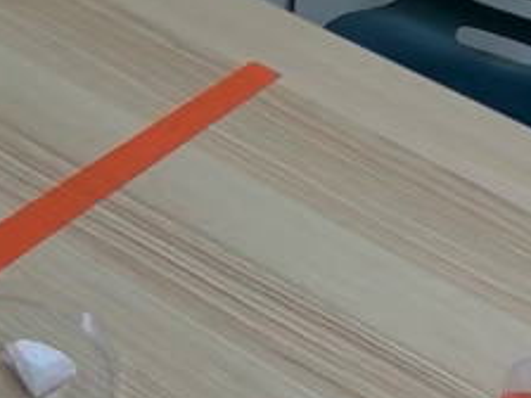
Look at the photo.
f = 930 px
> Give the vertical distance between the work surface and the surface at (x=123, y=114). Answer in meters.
0.000 meters.
